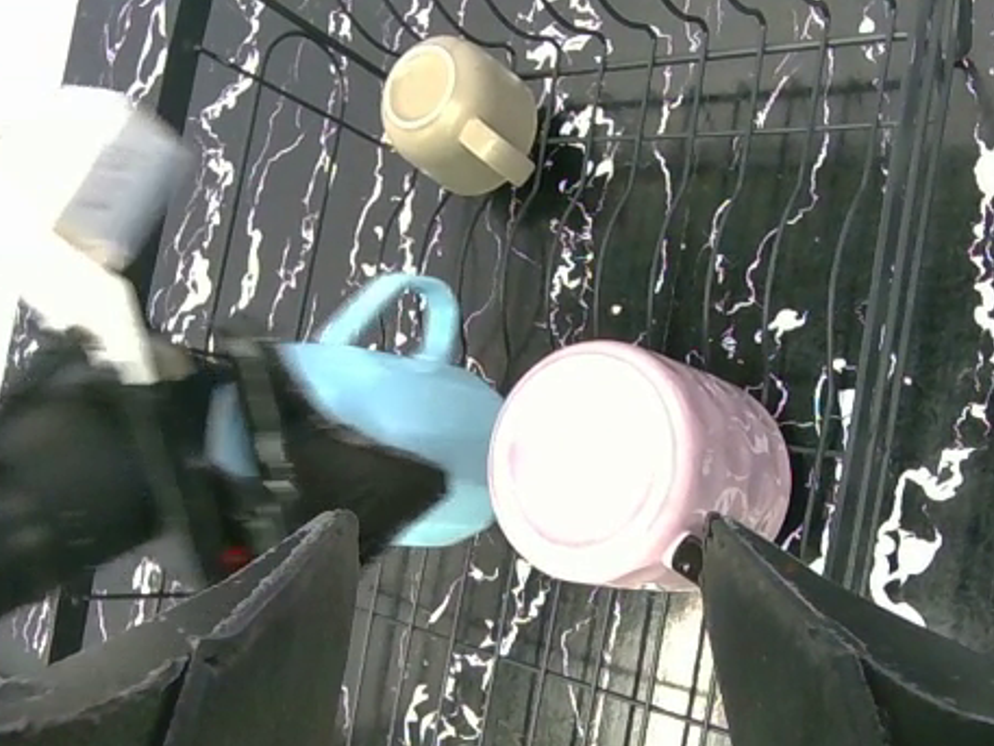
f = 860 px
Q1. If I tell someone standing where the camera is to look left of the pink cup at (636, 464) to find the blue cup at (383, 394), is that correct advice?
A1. yes

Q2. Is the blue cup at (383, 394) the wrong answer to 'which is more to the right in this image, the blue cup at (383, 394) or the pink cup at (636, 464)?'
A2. yes

